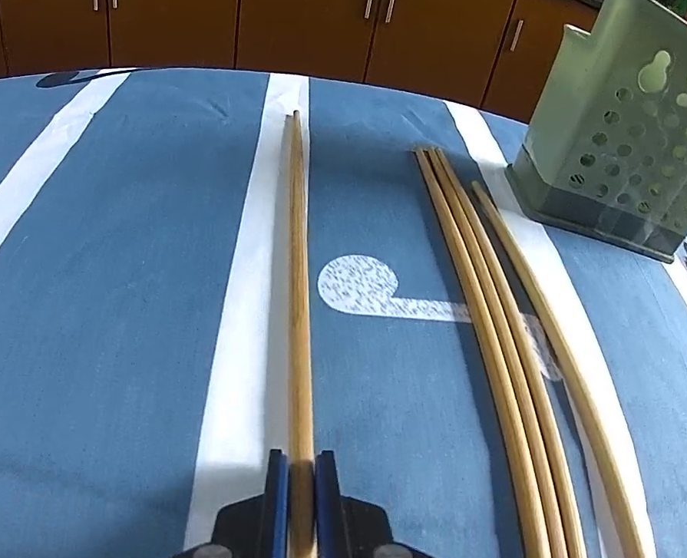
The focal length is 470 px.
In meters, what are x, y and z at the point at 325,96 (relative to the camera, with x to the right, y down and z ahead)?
(-0.011, -0.130, 0.318)

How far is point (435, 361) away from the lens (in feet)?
0.545

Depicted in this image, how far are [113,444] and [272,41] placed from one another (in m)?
1.352

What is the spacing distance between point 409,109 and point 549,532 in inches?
11.41

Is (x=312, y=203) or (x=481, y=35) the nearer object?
(x=312, y=203)

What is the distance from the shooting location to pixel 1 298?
147 mm

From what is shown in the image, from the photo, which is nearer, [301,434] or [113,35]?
[301,434]

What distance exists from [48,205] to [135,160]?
0.174ft

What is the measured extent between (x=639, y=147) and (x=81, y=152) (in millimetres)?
303

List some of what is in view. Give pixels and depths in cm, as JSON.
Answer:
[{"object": "green perforated holder", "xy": [641, 151], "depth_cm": 21.9}]

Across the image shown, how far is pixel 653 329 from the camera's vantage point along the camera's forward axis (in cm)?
21.4

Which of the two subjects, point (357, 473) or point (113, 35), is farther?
point (113, 35)

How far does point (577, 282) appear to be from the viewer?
0.735ft

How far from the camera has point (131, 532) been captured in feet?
0.334

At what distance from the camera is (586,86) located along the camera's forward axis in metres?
0.204

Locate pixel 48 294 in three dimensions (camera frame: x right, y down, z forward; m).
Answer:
(-0.110, 0.002, 0.153)

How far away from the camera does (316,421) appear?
0.139 metres

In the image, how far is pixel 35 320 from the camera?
14.3cm
